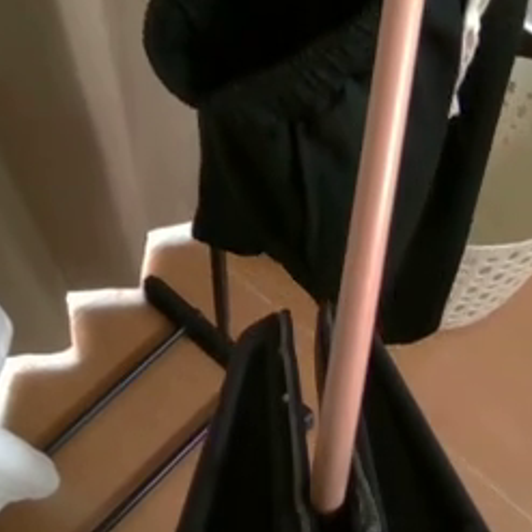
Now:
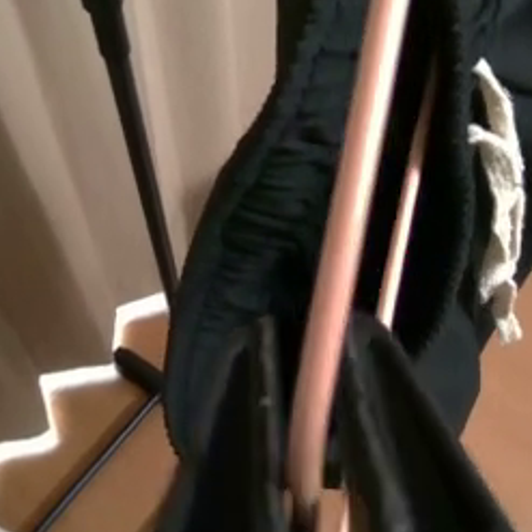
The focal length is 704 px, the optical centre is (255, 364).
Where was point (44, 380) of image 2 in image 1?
[71, 296]
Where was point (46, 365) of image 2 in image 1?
[76, 283]
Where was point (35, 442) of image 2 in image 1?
[57, 357]
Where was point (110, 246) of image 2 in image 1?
[155, 172]
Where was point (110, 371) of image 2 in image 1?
[138, 296]
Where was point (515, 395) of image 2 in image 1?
out of view
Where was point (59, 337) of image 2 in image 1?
[93, 258]
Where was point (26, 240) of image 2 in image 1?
[75, 158]
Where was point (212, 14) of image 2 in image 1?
out of view
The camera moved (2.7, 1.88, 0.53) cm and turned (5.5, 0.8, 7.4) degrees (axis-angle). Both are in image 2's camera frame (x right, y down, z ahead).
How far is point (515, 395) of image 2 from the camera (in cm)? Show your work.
Same point in image 1: out of view, so can't triangulate
Depth by eye ≈ 123.9 cm
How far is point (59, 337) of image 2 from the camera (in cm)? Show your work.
Same point in image 1: (93, 258)
Lens distortion: small
Corrected for the turn = (93, 258) rotated by (-5.5, -0.8, -7.4) degrees = (76, 348)
Disparity in x = 76 − 59 = 17 px
Pixels from centre = 76 − 255 = -179 px
Depth = (focal length × move right − pixels from centre × move ahead) / disparity = (704 × 2.7 − (-179) × 0.53) / 17 = (1900.8 − (-94.87)) / 17 = 1995.67 / 17 = 117.4 cm
